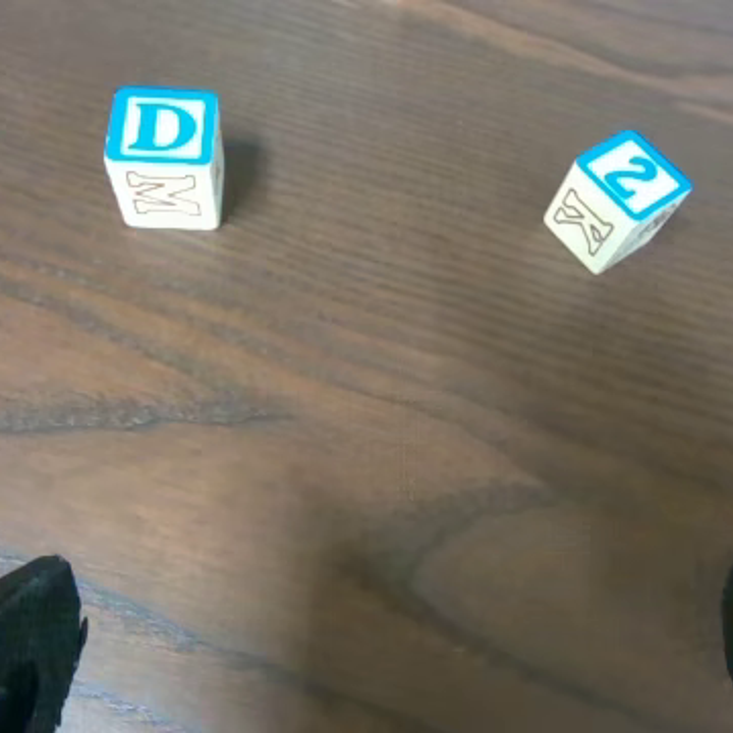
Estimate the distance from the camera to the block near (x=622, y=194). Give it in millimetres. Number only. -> 204
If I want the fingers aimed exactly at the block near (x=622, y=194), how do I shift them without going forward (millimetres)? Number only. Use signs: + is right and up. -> (70, 34)
